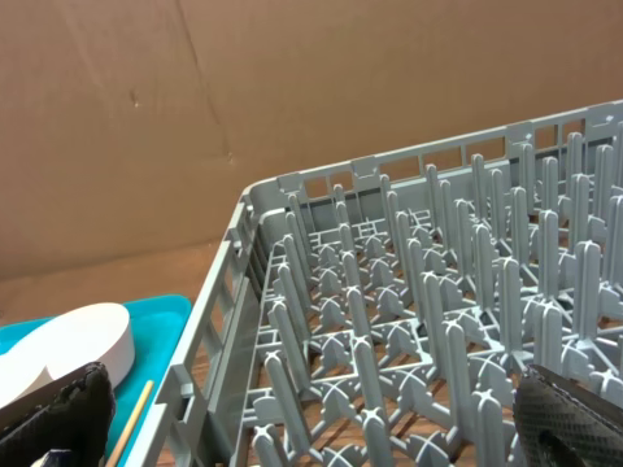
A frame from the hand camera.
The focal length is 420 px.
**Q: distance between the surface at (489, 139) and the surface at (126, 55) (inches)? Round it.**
Around 18 inches

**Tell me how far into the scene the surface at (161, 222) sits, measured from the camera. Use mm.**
Around 654 millimetres

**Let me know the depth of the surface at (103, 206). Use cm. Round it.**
Around 65 centimetres

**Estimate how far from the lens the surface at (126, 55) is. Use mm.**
Around 543 millimetres

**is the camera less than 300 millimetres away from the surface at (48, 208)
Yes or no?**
No

